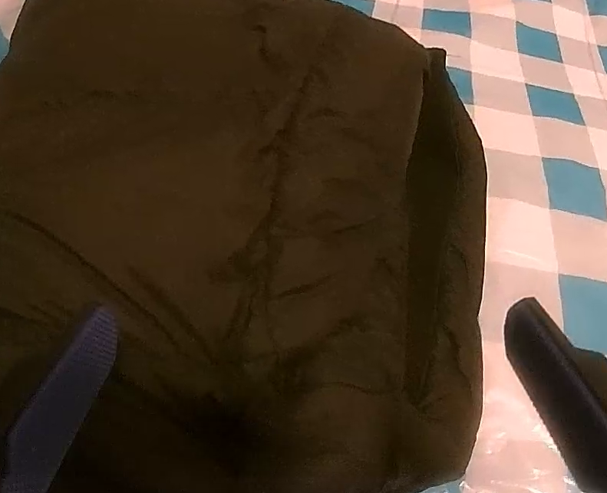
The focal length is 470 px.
> does the point at (182,304) exceed 400 mm in distance from the camera
(Y/N)
N
> What depth does the camera see the point at (288,90) at, in millimeters?
197 mm or so.
> Could you estimate how far the point at (547,449) is from the camera, in millimeters?
I'd estimate 225 mm.
> Give the range difference of the point at (212,220) relative to the point at (334,458). Use millimeters.
Looks like 24 mm.
> What's the camera depth reading for the point at (590,449), in millimeters?
Roughly 67 mm from the viewpoint.
> Checking: how far is the point at (572,37) from my camera right now, in millimeters?
Looks like 450 mm.
> How long would a straight line from the point at (334,458) to the point at (547,449) be, in millimeters?
Roughly 151 mm in a straight line.
